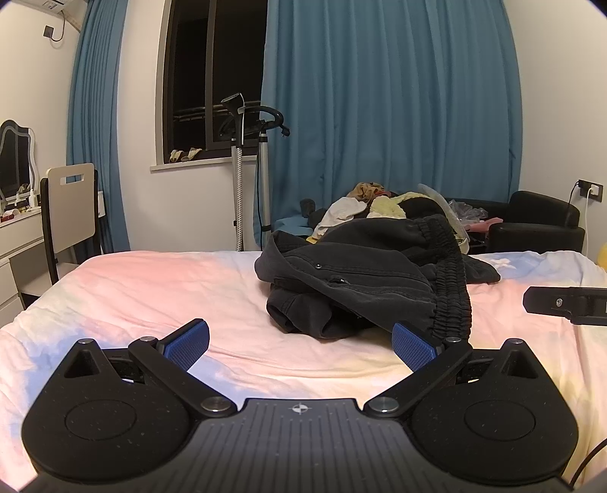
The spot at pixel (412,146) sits 144.7 cm from the camera.
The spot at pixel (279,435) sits 5.1 cm from the camera.
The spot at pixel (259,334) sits 37.9 cm from the camera.
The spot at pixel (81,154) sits 138.7 cm from the camera.
